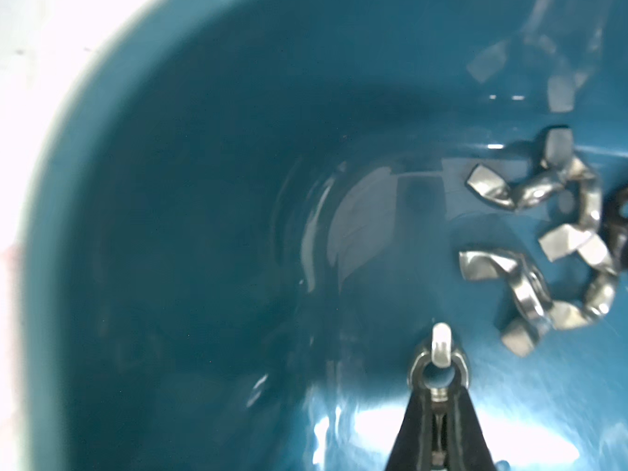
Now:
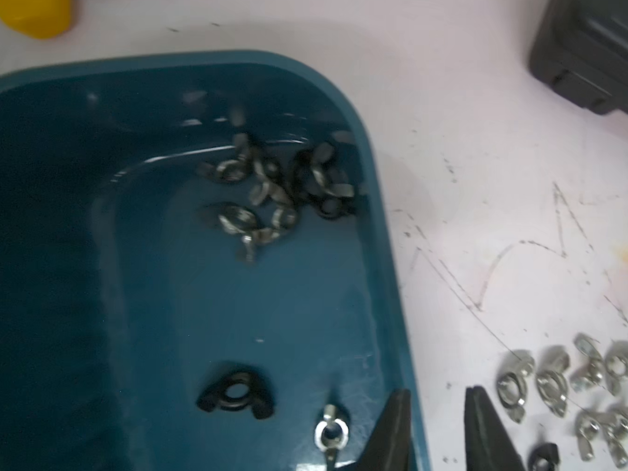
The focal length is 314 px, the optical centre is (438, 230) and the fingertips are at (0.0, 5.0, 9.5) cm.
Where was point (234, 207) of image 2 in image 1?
[517, 256]
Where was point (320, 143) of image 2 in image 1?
out of view
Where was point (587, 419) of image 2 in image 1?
out of view
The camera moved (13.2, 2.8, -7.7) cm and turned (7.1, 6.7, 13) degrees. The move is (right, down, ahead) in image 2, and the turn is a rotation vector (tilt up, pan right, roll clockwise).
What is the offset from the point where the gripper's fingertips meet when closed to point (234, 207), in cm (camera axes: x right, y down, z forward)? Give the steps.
Match in image 1: (517, 256)
Lens distortion: small
Corrected for the turn = (517, 256) rotated by (-7.1, -6.7, -13) degrees = (488, 280)
Shift in x = 488 − 234 = 254 px
Pixels from centre = 488 − 438 = 50 px
Depth = (focal length × move right − pixels from centre × move ahead) ÷ shift = (314 × 13.2 − 50 × (-7.7)) ÷ 254 = (4144.8 − (-385)) ÷ 254 = 4529.8 ÷ 254 = 17.8 cm
Right of the camera = (x − centre x) × depth ÷ focal length = (234 − 438) × 17.8 ÷ 314 = -11.6 cm
Down from the camera = (y − centre y) × depth ÷ focal length = (207 − 230) × 17.8 ÷ 314 = -1.3 cm
Offset = (right, down, depth) − fingertips = (-11.6, -1.3, 17.8) − (0.0, 5.0, 9.5) = (-11.6, -6.3, 8.3) cm
If I closed now, would that point be between the fingertips? no
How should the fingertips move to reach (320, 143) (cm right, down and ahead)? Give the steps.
Match in image 1: out of view, so can't triangulate
Depth by eye ≈ 18.7 cm
Right of the camera ≈ -7.0 cm
Down from the camera ≈ -4.8 cm
Offset = (right, down, depth) − fingertips = (-7.0, -4.8, 18.7) − (0.0, 5.0, 9.5) = (-7.0, -9.8, 9.2) cm
If I closed now, would that point be between the fingertips? no
